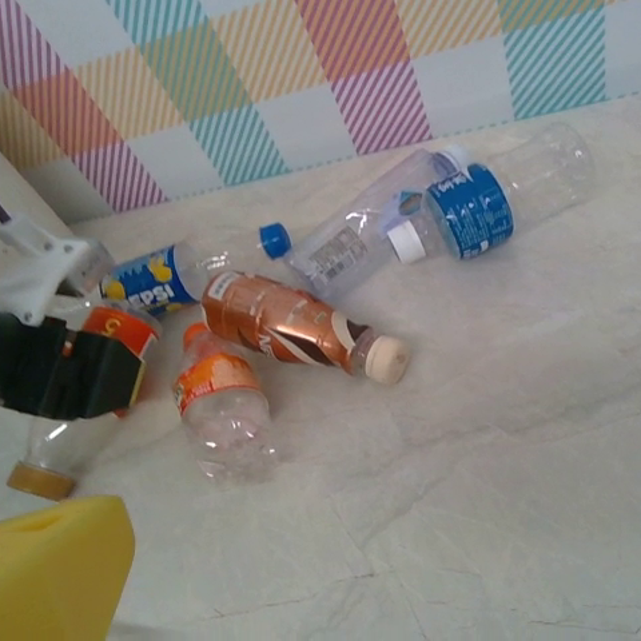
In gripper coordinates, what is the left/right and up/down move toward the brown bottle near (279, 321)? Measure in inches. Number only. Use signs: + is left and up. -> [3.0, -3.6]
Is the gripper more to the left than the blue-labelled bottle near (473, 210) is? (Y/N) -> Y
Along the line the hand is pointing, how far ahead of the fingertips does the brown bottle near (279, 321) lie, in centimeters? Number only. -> 26.8
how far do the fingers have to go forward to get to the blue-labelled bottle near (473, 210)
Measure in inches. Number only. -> 12.2
